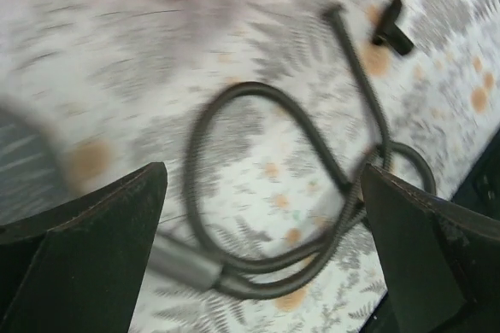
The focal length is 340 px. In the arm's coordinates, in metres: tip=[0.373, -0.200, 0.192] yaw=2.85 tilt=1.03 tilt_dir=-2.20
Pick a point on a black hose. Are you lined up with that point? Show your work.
Black hose: at (232, 283)
Spot straight below the gripper: (173, 161)
Gap right in the image ≈ 0.054 m
Gap up in the image ≈ -0.115 m
Image right, in the arm's axes = (cos(yaw), sin(yaw)) = (cos(2.85), sin(2.85)) = (-0.958, 0.287)
Image up, in the arm's axes = (-sin(yaw), cos(yaw)) = (-0.287, -0.958)
Move = gap right × image right + gap up × image up = 0.054 × (-0.958, 0.287) + (-0.115) × (-0.287, -0.958) = (-0.019, 0.126) m
New position = tip + move = (0.373, -0.200) + (-0.019, 0.126) = (0.354, -0.074) m
Distance to move = √((-0.019)² + 0.126²) = 0.127 m
Lined up (within 0.02 m)? 0.127 ≥ 0.02, so no
